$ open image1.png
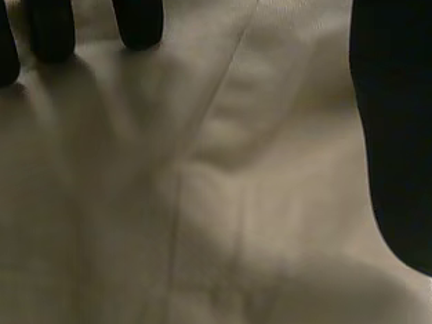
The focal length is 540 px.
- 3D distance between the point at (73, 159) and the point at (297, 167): 2.7 in.
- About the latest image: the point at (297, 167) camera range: 6.7 in.
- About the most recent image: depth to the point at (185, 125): 6.3 in.
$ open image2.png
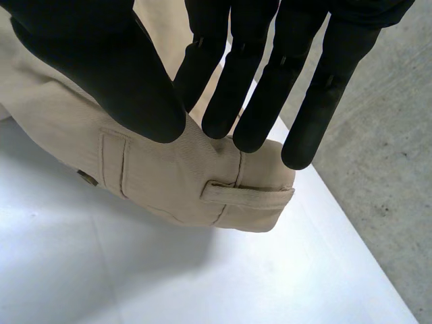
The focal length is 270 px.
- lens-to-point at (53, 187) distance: 8.8 in.
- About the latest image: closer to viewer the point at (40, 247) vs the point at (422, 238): The point at (40, 247).
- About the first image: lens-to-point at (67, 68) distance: 6.8 in.
